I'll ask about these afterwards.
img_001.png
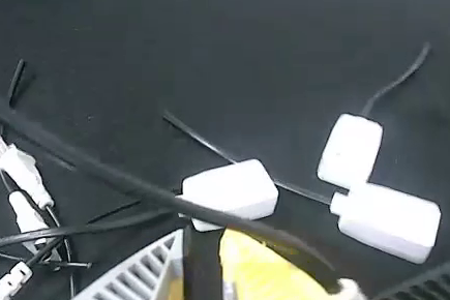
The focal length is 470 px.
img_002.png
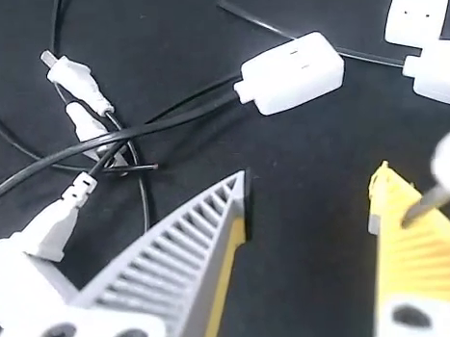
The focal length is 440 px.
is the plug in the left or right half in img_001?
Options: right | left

left

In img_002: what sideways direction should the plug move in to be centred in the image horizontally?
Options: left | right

left

